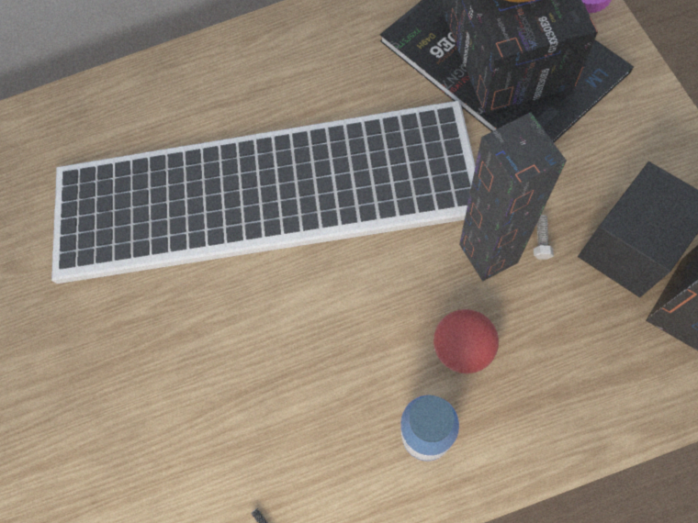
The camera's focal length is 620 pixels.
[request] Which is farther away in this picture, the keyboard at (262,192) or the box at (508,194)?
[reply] The keyboard.
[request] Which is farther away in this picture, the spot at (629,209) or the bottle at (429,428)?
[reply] The spot at (629,209).
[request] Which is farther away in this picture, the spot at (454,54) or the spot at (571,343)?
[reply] The spot at (454,54).
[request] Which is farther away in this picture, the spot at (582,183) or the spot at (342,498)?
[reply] The spot at (582,183).
